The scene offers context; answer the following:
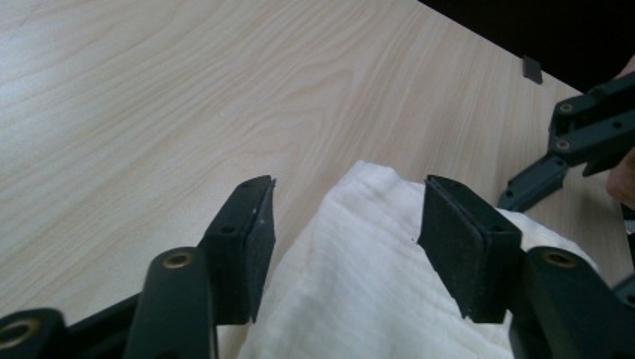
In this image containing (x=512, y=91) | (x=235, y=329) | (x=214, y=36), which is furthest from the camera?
(x=512, y=91)

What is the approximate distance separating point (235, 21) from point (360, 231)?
186 mm

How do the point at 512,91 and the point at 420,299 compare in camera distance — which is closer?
the point at 420,299

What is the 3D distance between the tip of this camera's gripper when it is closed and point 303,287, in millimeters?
57

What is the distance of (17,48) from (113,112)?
66 millimetres

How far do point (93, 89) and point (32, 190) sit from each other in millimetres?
66

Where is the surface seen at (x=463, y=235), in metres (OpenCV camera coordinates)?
(0.035, 0.013, 0.077)

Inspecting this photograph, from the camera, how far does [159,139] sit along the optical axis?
6.69 inches

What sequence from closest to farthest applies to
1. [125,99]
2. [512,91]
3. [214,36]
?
[125,99]
[214,36]
[512,91]

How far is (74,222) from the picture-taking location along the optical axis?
0.136 meters

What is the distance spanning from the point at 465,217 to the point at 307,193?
0.356ft

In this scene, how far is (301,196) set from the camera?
0.577 feet

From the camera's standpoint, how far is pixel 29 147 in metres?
0.148

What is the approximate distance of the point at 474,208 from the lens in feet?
0.262

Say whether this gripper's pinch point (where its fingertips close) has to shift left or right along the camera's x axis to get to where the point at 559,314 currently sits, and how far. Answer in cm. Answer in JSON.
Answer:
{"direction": "right", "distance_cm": 2.9}

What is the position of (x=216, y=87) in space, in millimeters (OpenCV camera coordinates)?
(-63, -58, 202)

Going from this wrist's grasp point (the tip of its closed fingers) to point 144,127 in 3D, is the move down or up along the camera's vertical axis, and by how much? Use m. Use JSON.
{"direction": "up", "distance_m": 0.035}

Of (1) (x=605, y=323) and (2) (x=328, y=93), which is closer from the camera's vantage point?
(1) (x=605, y=323)

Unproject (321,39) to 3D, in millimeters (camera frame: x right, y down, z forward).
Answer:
(3, -115, 266)

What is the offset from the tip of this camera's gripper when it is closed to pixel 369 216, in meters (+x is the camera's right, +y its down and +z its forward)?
(0.019, 0.013, 0.066)

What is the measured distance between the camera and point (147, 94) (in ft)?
0.604

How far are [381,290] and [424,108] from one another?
155mm

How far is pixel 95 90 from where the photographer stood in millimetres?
175

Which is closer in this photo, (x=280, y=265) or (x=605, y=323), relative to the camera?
(x=605, y=323)

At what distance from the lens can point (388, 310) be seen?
6.00 inches

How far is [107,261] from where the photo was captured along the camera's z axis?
131 mm

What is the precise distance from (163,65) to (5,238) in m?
0.123
